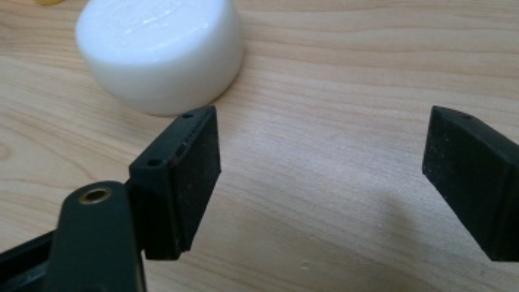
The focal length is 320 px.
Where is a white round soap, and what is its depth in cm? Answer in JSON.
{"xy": [160, 46], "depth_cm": 11.9}
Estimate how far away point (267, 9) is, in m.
0.179
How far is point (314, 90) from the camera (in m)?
0.148
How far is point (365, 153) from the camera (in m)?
0.131
